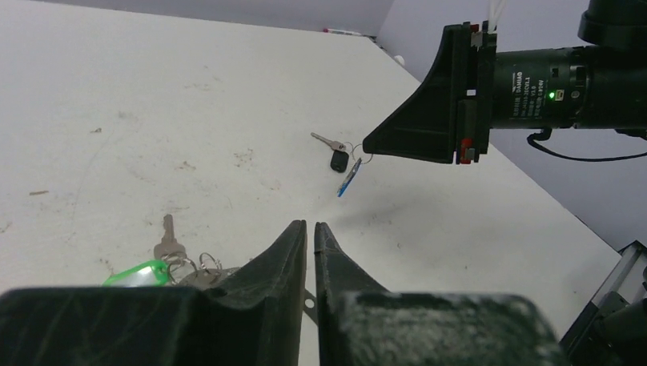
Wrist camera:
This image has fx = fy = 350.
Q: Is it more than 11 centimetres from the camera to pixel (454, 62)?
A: yes
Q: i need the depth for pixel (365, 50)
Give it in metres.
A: about 0.808 metres
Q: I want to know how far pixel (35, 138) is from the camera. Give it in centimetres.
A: about 31.9 centimetres
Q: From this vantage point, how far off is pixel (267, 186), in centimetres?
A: about 38.5 centimetres
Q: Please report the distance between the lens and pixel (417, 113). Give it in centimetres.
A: about 27.5 centimetres
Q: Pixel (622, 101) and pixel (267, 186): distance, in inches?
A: about 12.1 inches
